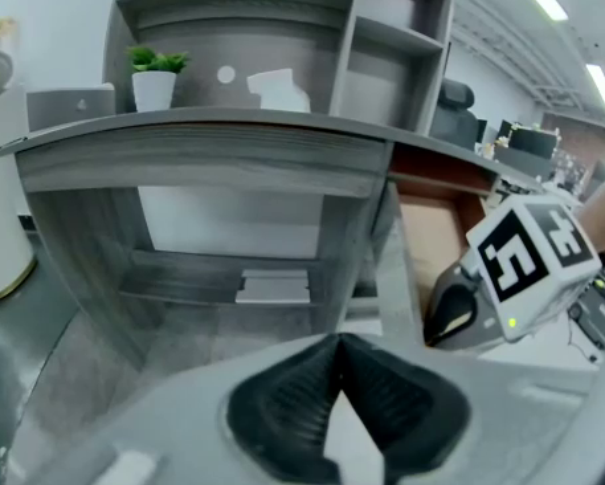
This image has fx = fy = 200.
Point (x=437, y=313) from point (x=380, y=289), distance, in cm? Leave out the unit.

7.9

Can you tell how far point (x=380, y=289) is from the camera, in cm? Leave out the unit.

24.9

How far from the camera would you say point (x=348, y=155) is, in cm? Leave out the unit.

20.7

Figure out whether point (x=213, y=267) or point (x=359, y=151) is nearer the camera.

point (x=359, y=151)

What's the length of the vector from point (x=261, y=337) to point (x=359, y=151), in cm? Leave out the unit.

67.1

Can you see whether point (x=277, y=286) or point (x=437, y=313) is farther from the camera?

point (x=277, y=286)

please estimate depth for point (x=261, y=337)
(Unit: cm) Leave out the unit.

67.0

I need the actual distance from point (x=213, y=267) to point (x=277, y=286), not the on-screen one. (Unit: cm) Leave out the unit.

19.9

